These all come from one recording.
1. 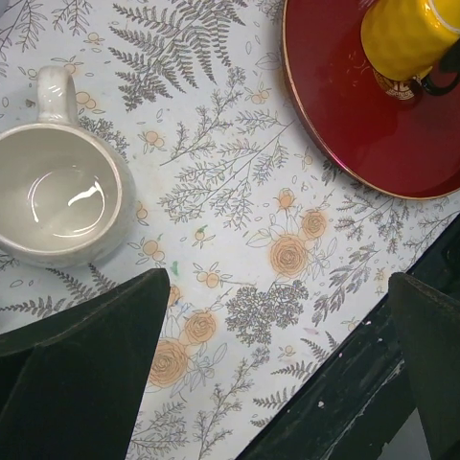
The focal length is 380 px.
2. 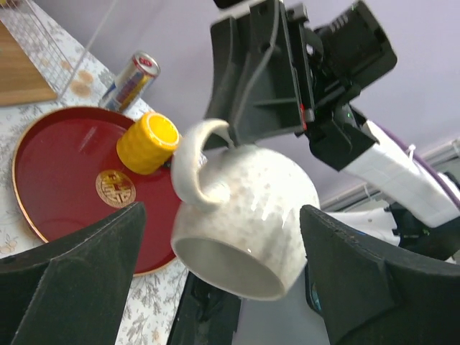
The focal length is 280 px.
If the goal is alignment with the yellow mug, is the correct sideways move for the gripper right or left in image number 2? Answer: left
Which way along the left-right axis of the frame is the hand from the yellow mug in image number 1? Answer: left
